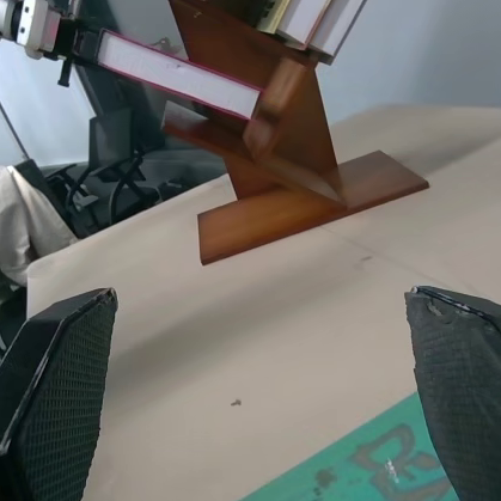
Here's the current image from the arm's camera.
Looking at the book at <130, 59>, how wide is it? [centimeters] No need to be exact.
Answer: 3 centimeters
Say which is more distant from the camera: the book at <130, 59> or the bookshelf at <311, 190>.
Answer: the bookshelf
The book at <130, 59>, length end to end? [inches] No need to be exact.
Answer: 6 inches
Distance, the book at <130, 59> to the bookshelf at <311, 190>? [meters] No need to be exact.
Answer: 0.25 meters
